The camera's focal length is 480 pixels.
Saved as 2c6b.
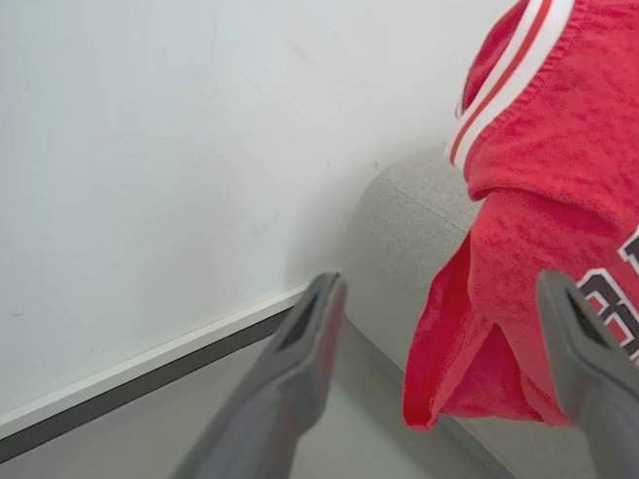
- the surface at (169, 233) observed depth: 62.5 cm
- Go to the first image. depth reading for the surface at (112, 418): 69.2 cm
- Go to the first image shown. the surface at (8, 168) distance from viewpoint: 50.0 cm
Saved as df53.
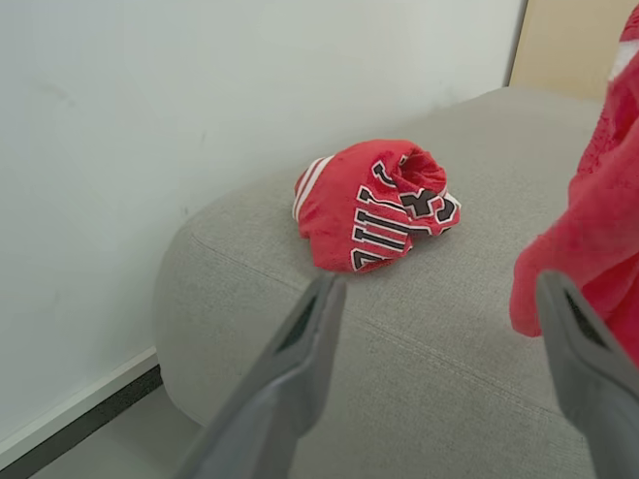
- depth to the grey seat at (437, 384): 36.5 cm
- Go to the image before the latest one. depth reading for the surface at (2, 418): 61.6 cm
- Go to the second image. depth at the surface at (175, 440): 68.1 cm
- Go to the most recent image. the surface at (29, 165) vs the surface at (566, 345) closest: the surface at (566, 345)
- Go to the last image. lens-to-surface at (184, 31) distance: 59.8 cm
